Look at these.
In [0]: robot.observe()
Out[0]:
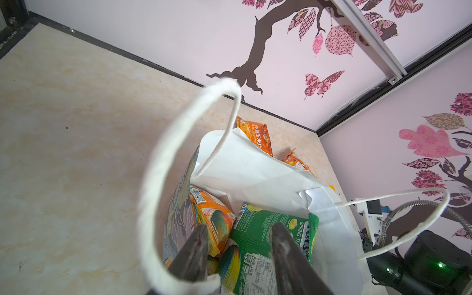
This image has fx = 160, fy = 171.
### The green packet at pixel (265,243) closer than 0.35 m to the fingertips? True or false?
true

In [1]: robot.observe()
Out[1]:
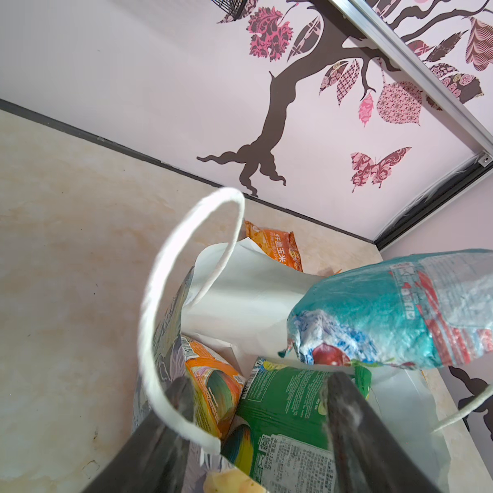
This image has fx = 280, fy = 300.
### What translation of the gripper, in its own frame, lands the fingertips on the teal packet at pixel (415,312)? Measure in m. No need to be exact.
right: 0.07, up: 0.00 and forward: 0.04

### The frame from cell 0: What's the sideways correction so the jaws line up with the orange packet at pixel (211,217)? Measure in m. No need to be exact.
left: 0.04

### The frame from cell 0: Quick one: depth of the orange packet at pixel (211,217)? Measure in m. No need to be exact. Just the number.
0.26

